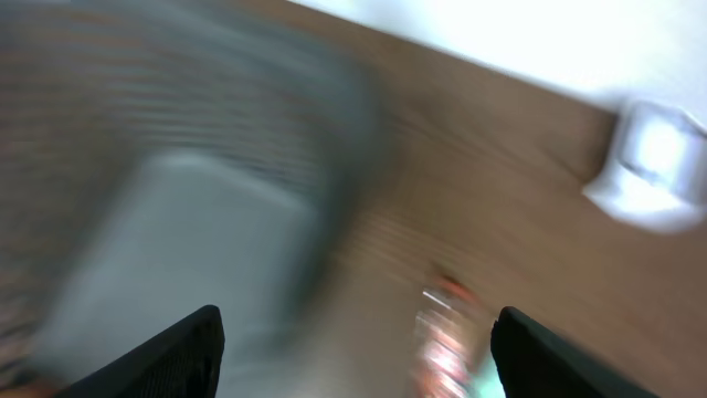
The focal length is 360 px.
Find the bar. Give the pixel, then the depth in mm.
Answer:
(449,332), 437 mm

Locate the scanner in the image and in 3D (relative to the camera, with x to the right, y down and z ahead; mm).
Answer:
(657, 166), at (371, -41, 437)

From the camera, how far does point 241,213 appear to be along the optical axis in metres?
0.460

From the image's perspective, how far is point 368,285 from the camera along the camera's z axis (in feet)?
1.464

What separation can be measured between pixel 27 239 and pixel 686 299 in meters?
0.830

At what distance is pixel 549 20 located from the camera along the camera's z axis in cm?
44.4

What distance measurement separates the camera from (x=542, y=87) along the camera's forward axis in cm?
53.4

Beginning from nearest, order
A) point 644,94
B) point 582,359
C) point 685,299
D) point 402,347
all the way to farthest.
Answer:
point 582,359, point 402,347, point 685,299, point 644,94

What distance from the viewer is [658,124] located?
0.433 metres

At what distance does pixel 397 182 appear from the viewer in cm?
48.2

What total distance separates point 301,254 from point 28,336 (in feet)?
1.042

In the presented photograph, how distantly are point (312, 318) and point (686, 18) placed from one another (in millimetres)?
543

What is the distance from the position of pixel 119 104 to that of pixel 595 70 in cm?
65.9

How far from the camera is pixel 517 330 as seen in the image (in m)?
0.082

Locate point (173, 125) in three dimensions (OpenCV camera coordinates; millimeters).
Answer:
(-248, -101, 484)

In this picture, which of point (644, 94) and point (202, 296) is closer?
point (202, 296)

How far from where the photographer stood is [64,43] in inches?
19.85

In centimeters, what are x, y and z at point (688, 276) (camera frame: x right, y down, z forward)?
(44.2, 10.3, 47.3)

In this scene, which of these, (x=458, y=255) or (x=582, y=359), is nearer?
(x=582, y=359)
